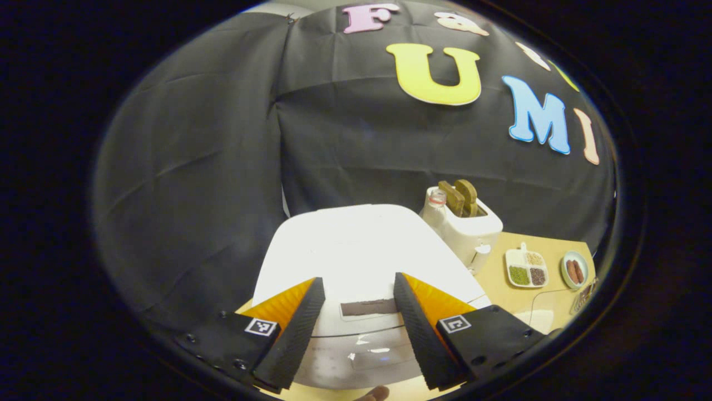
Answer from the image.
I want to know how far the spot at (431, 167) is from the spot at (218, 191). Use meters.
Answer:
They're about 0.804 meters apart.
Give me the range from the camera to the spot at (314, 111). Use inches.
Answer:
Roughly 25.7 inches.
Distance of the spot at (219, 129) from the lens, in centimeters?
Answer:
That's 45.3 centimeters.
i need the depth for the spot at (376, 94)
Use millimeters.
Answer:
Close to 542 millimeters.
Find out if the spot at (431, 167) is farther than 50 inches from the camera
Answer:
Nope.
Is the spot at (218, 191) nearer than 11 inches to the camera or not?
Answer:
Nope.
